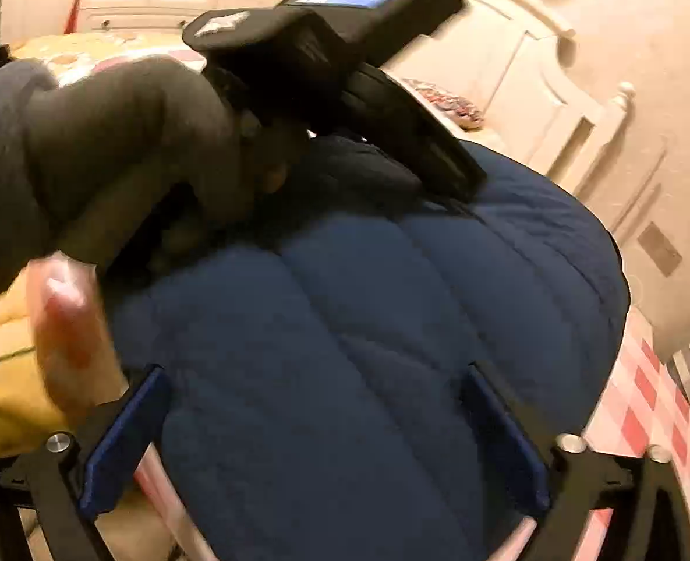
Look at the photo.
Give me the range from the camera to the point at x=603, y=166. 93.3cm
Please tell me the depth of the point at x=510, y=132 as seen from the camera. 112.0cm
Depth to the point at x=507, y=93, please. 107.9cm
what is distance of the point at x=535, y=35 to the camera 90.9cm
